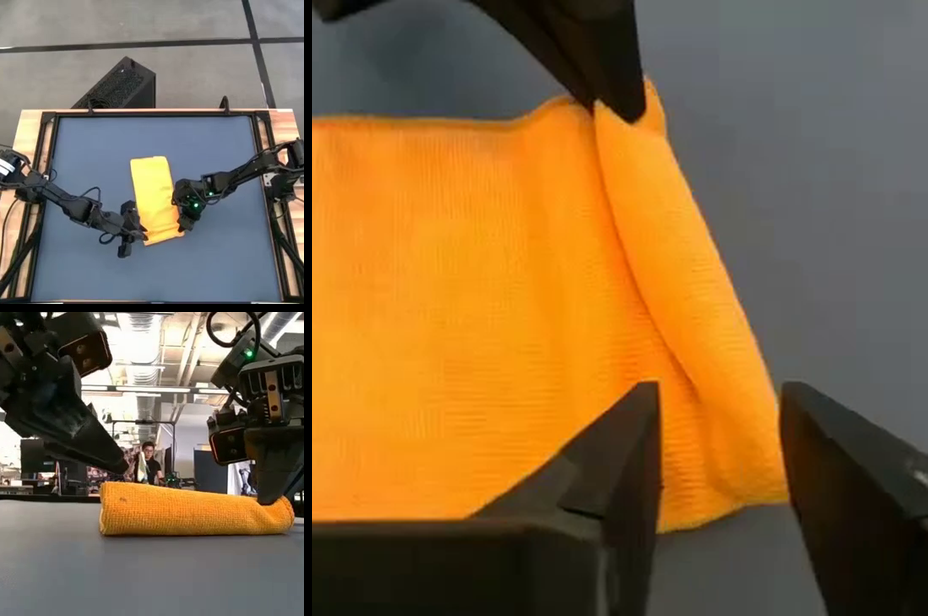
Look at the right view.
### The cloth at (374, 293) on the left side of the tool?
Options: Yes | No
Yes

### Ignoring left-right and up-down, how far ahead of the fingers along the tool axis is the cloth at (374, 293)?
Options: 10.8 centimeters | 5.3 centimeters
5.3 centimeters

